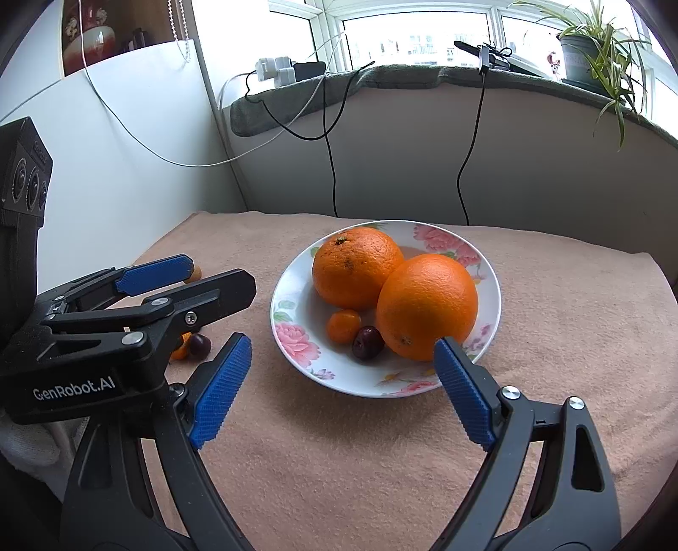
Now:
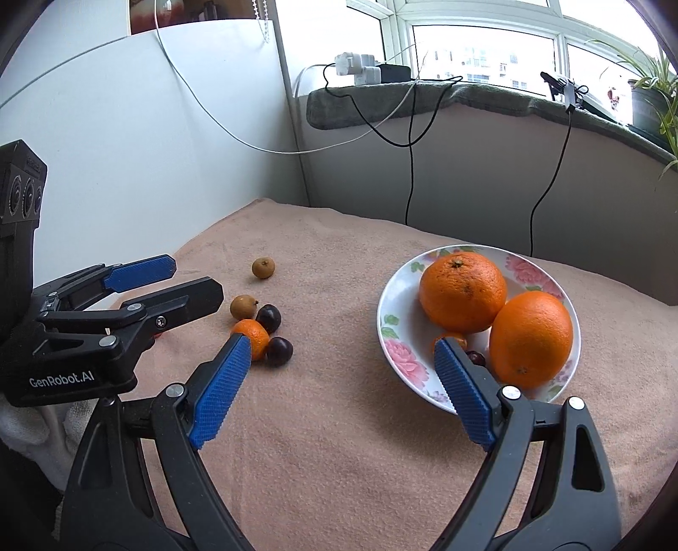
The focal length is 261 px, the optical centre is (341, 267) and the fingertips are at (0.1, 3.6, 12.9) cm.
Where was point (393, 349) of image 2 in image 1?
[284, 331]
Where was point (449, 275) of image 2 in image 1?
[331, 253]
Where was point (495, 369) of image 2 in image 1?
[387, 343]
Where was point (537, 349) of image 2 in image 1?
[415, 315]
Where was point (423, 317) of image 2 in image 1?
[319, 298]
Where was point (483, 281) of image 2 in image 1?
[365, 253]
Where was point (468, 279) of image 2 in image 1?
[348, 253]
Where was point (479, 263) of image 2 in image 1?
[364, 236]
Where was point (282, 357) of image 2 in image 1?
[202, 352]
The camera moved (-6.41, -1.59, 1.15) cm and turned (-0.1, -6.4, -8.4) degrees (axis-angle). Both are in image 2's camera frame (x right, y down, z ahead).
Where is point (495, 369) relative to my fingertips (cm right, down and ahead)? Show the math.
Match in image 1: (387, 343)
Lens distortion: too large to triangulate
Depth ≈ 14.2 cm
Right of the camera ≈ 10.3 cm
Down from the camera ≈ 6.8 cm
From the fingertips = (right, down, depth) - fingertips = (10.3, 6.8, 14.2) - (0.1, 3.6, 12.9) = (10.2, 3.2, 1.3) cm
Between the fingers? no
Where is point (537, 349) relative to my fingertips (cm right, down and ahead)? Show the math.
Match in image 1: (415, 315)
Lens distortion: too large to triangulate
Depth ≈ 11.3 cm
Right of the camera ≈ 11.4 cm
Down from the camera ≈ 4.8 cm
From the fingertips = (right, down, depth) - fingertips = (11.4, 4.8, 11.3) - (0.1, 3.6, 12.9) = (11.3, 1.2, -1.6) cm
Between the fingers? no
